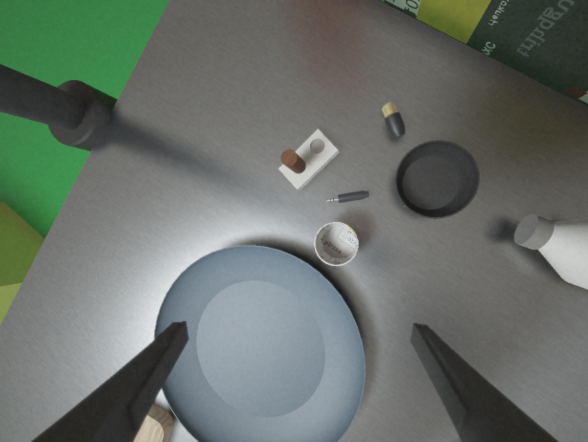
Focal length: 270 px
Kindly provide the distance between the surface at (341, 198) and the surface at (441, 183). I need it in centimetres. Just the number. 11
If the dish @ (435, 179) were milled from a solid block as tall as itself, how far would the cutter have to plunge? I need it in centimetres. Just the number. 2
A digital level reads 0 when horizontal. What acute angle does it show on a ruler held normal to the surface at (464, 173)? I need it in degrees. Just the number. 28
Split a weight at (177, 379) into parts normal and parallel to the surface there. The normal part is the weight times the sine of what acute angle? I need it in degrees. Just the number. 65
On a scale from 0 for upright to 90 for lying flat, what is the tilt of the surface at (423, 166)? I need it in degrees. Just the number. 90
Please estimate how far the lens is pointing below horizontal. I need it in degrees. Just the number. 75
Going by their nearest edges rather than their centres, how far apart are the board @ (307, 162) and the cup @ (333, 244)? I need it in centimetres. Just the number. 6
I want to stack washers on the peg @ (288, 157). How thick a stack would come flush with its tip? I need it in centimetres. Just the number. 4
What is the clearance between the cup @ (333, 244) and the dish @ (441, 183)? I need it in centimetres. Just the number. 6
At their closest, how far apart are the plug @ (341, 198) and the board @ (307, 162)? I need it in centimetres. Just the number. 3
